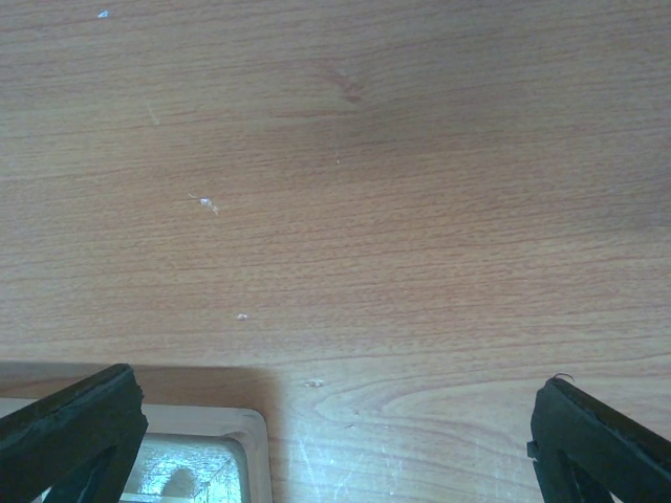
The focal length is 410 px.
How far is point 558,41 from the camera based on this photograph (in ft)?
0.44

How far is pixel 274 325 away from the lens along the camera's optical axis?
0.16 meters

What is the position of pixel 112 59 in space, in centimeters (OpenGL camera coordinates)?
(-8.8, 7.6, -16.0)

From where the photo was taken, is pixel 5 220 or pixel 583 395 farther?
pixel 5 220

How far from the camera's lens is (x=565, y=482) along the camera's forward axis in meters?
0.08

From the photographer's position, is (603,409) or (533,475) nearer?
(603,409)

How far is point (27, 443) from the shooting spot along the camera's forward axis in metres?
0.06

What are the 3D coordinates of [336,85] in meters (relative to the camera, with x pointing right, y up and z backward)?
(0.000, 0.060, -0.147)

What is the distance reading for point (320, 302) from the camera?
0.16 metres

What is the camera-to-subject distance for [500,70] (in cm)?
13.8

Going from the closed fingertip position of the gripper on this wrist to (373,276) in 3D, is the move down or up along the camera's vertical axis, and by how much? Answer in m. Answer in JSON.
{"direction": "up", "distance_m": 0.024}

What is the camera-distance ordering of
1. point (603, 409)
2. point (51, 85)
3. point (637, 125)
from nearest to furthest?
point (603, 409), point (637, 125), point (51, 85)

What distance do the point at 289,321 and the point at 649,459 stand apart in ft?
0.39

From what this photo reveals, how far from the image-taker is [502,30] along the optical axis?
13.6cm

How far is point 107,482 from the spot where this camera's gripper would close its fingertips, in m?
0.05

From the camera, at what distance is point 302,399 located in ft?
0.53

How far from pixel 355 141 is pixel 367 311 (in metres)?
0.06

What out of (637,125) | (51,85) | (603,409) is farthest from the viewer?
(51,85)

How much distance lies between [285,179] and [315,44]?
4.9 cm

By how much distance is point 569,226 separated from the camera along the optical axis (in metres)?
0.14

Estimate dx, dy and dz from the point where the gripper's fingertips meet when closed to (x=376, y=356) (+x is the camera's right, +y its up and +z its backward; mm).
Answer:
(14, -6, -61)

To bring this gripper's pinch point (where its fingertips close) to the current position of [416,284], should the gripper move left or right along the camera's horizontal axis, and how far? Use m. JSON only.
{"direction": "right", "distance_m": 0.028}

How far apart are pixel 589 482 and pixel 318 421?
0.10 meters

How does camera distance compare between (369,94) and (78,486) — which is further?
(369,94)

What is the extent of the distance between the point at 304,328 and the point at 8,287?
0.14m

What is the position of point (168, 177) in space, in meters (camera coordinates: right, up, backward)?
(-0.066, 0.029, -0.162)

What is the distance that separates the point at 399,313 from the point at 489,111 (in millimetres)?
78
